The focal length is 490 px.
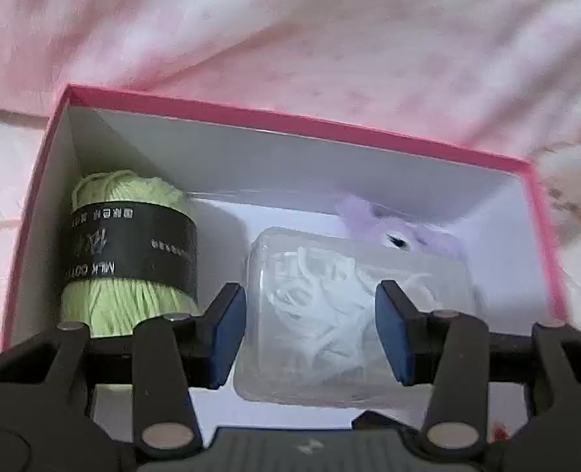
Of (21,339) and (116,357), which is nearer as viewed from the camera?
(116,357)

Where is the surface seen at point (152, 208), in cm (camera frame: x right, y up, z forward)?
(-7.1, 1.3, 24.5)

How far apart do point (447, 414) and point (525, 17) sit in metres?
0.265

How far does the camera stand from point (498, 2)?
0.243 m

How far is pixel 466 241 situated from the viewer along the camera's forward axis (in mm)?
354

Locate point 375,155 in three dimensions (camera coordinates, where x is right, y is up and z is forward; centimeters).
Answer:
(4.9, 4.7, 27.8)

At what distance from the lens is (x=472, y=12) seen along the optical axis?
25.0 cm

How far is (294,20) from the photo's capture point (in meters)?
0.251

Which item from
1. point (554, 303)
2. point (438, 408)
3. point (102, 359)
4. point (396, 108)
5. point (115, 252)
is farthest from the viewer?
point (396, 108)

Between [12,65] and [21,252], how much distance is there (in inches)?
4.98

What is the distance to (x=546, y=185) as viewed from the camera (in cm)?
33.2

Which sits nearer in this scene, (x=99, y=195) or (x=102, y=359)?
(x=102, y=359)

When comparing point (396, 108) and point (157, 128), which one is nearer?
point (157, 128)

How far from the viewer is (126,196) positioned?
24.4 cm

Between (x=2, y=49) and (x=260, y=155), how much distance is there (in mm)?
167

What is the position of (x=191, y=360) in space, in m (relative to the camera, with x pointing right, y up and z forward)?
(-0.021, -0.027, 0.102)

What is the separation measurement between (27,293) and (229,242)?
5.97 inches

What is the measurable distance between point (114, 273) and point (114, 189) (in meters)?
0.049

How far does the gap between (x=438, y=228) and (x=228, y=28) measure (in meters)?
0.214

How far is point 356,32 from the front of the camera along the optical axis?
0.261 metres

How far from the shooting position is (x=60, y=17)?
22.7cm

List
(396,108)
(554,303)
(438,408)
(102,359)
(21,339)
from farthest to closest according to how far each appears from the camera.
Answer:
(396,108), (554,303), (21,339), (102,359), (438,408)

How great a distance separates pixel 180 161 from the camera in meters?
0.282
